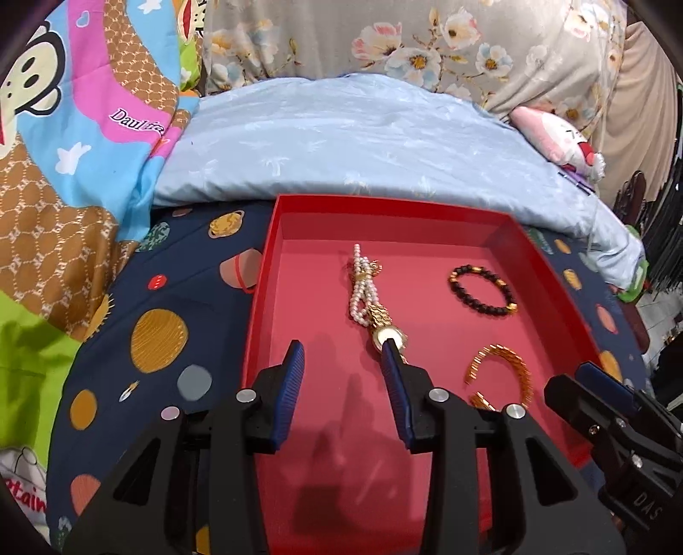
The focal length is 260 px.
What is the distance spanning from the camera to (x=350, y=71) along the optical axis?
30.24 inches

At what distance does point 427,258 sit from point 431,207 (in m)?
0.049

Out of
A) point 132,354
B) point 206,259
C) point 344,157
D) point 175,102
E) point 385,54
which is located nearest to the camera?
point 132,354

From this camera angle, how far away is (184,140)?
32.5 cm

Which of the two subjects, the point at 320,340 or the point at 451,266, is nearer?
the point at 320,340

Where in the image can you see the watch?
(389, 333)

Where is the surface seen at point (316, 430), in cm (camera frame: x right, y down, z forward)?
(-1.5, 8.8, 13.3)

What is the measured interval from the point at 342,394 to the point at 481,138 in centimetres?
72.8

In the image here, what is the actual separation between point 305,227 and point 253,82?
0.929 metres

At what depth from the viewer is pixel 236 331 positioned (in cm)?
17.3

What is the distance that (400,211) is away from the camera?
0.229 m

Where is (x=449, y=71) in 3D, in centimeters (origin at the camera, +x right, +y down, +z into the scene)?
(42.1, -80.5, 72.5)

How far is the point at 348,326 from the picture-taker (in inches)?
7.25

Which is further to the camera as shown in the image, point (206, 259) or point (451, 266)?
point (451, 266)

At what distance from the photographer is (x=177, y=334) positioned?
0.539 feet

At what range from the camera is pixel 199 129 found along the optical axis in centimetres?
36.7

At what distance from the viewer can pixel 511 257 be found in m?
0.226

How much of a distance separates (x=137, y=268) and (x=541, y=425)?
0.383 meters
